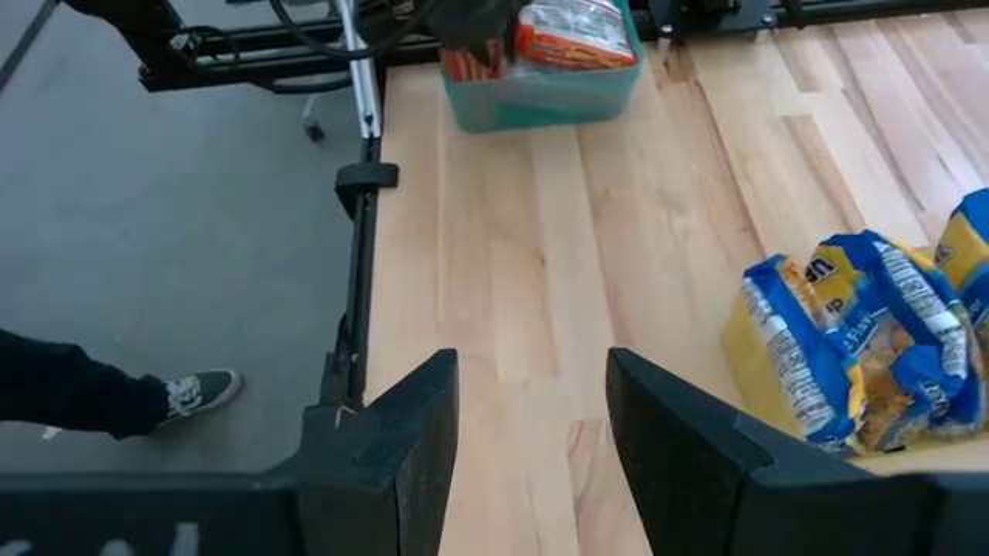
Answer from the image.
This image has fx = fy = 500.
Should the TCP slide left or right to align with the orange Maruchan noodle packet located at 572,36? Hmm, right.
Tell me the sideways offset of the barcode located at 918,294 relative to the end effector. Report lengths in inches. 8.6 inches to the right, more or less.
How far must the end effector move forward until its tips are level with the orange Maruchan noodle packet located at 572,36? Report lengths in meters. Around 0.379 meters forward.
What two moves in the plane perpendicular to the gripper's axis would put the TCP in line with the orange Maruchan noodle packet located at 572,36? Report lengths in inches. It's 2.4 inches to the right and 4.1 inches up in the gripper's frame.
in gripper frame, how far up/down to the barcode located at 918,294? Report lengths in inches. For the arm to point straight at the barcode located at 918,294, its up/down shift in the gripper frame is 1.7 inches down.
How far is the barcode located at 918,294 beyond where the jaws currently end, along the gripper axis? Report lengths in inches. Something like 5.9 inches.
